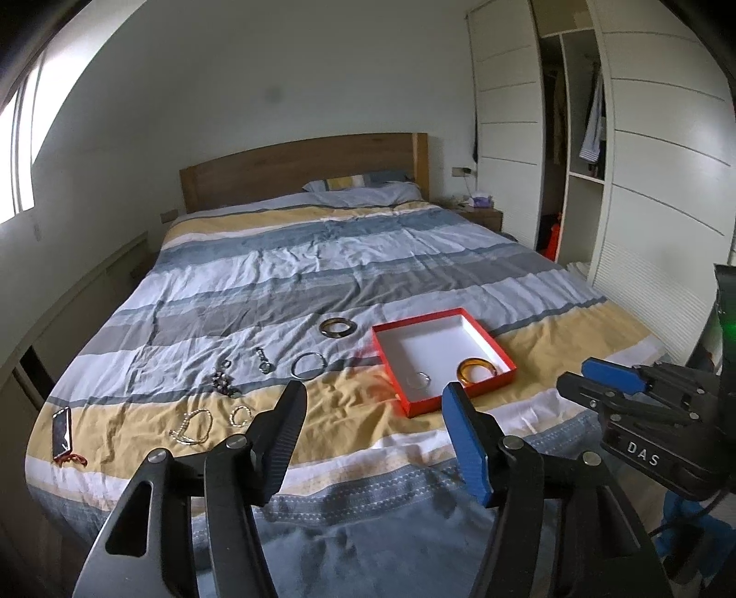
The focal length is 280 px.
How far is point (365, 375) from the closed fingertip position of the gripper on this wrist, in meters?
0.368

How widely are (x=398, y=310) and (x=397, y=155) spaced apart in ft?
5.508

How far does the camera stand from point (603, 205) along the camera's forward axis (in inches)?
41.34

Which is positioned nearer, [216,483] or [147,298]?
[216,483]

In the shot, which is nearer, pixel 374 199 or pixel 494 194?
pixel 374 199

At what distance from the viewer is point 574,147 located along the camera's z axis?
1161 millimetres

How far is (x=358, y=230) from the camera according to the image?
1271 millimetres

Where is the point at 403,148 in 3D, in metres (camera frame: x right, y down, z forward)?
(0.215, -1.227, 1.858)

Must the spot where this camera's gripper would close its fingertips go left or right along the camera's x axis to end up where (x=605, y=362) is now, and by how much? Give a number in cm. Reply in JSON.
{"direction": "right", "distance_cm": 17.7}

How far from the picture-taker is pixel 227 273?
0.935 meters

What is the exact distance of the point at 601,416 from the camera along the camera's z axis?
0.117 meters

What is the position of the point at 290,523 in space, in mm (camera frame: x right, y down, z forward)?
(-99, 249, 259)

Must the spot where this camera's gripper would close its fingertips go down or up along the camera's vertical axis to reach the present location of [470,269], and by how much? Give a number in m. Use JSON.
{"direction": "up", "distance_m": 0.171}

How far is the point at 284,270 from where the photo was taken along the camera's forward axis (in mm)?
917

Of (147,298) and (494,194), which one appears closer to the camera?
(147,298)

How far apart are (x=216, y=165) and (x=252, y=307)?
5.193 feet

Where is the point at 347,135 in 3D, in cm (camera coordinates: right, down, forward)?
(-18.8, -126.7, 173.2)

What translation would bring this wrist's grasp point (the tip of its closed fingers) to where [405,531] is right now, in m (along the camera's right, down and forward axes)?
(0.037, 0.221, 0.129)

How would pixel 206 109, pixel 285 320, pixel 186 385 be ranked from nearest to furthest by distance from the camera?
pixel 186 385, pixel 285 320, pixel 206 109

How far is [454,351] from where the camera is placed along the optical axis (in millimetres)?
541

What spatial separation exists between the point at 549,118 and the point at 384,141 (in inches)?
46.94

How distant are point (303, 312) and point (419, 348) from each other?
29.8 cm

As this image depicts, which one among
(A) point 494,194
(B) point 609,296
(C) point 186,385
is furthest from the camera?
(A) point 494,194

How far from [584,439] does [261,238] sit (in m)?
1.405

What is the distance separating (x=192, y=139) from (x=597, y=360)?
2375 millimetres

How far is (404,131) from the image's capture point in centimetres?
184.2

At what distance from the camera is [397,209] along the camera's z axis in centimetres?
159.9
